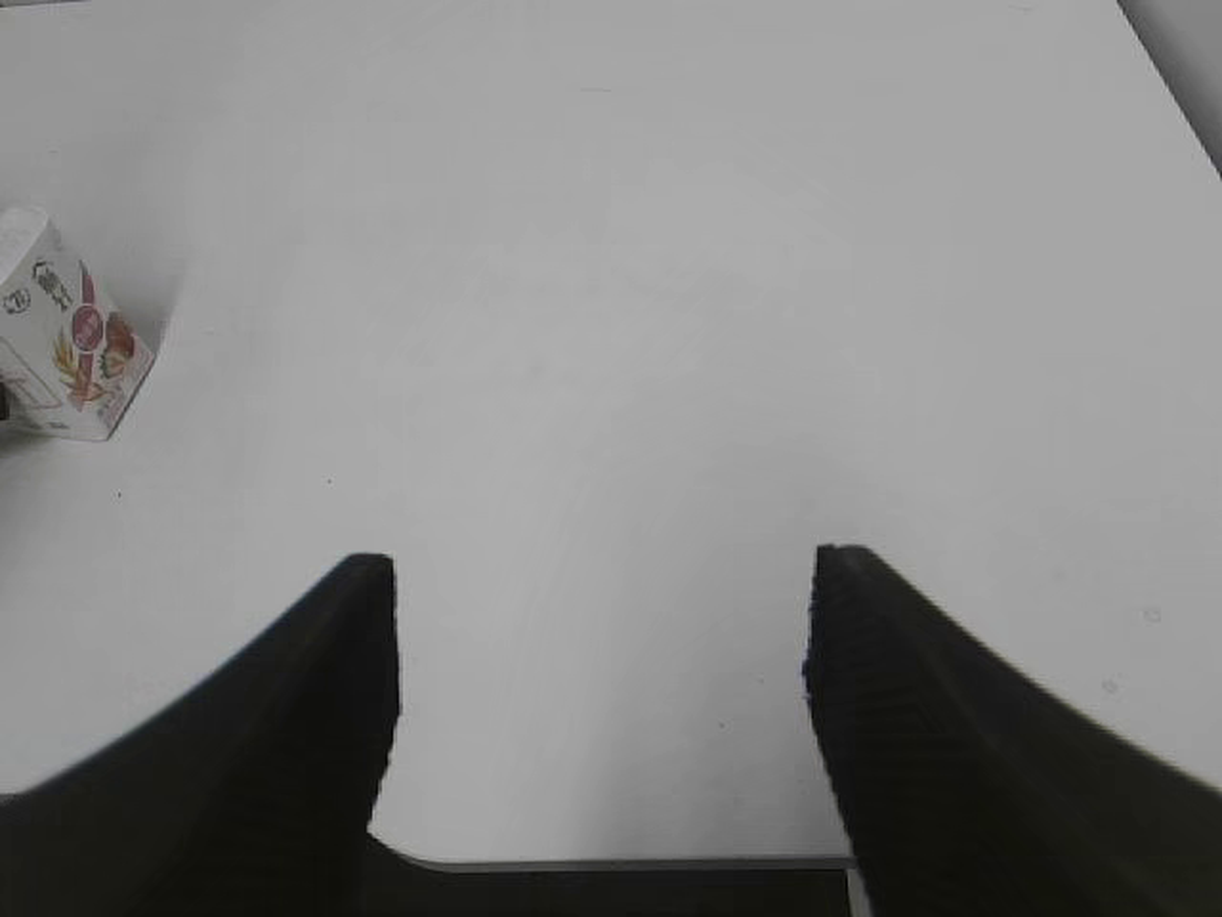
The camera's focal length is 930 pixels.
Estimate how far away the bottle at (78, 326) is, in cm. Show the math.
Actual span ≈ 8.1 cm
Edge pixels: (78, 255), (78, 440)
Span in pixels = 440 - 255 = 185 px
Depth = focal length · actual span / span in pixels = 930 · 8.1 / 185 = 40.7 cm
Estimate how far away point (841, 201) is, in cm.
48.1
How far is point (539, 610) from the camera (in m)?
0.36
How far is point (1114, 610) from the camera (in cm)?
34.2
